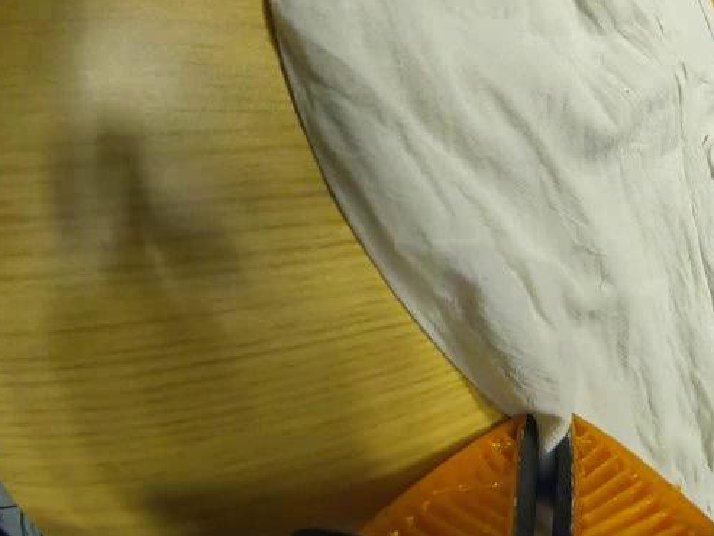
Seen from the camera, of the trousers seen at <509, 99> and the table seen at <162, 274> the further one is the trousers.
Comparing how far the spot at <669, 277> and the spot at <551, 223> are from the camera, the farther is the spot at <669, 277>.
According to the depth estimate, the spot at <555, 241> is 14.0 cm from the camera.
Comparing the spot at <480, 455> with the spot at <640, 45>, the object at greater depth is the spot at <640, 45>.
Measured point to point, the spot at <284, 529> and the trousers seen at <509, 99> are 15.9 cm apart.
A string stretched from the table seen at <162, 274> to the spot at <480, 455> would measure 9.3 cm.
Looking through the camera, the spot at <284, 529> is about 10.4 cm away.
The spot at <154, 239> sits 10.1 cm from the camera.
